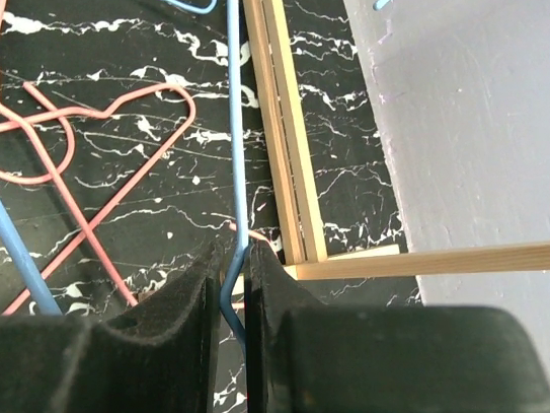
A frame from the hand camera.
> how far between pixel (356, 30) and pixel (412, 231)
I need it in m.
About 0.251 m.
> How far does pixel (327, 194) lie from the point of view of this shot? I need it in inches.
Estimated at 15.8 in.
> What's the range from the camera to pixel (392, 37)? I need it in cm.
46.5 cm, roughly.
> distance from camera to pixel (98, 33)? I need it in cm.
I'd estimate 27.8 cm.
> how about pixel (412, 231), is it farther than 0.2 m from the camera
Yes.
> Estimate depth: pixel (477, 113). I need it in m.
I'd say 0.411 m.
